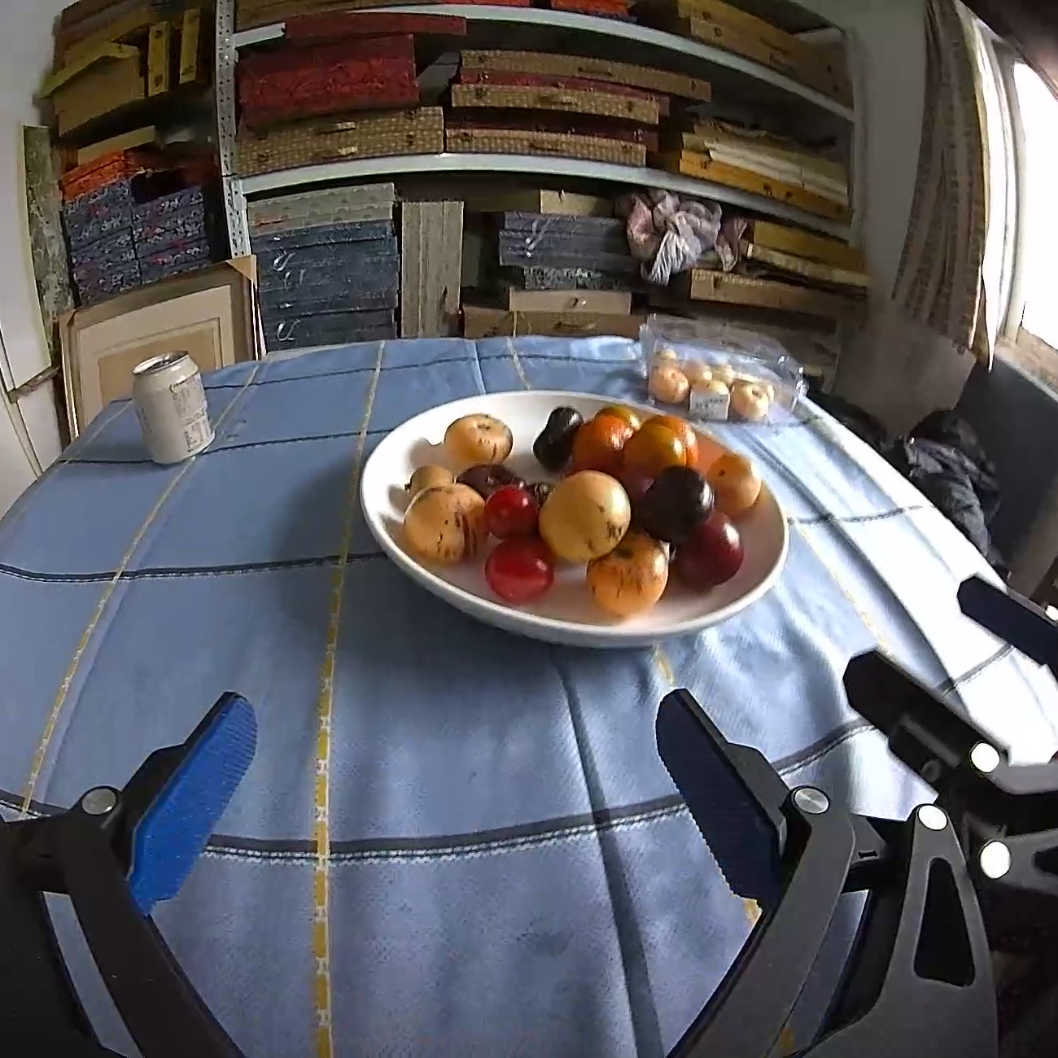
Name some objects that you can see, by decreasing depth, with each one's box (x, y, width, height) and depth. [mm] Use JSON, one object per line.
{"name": "blue patterned box", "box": [140, 238, 72, 45], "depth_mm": 1084}
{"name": "wooden picture frame", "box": [60, 256, 204, 184], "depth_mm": 1075}
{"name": "blue patterned box", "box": [76, 260, 68, 45], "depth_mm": 1075}
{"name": "blue patterned box", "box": [133, 203, 76, 56], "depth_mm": 1026}
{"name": "blue patterned box", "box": [69, 228, 68, 52], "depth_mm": 1022}
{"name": "blue patterned box", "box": [133, 186, 72, 35], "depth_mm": 983}
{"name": "clear plastic fruit container", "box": [640, 315, 167, 107], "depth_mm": 461}
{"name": "white can", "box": [133, 352, 81, 112], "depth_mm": 350}
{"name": "yellow round fruit", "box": [403, 483, 84, 82], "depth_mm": 248}
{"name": "white plate", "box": [360, 391, 429, 257], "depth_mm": 236}
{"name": "yellow round fruit", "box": [586, 531, 83, 87], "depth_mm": 222}
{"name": "yellow round fruit", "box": [539, 470, 93, 93], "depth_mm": 217}

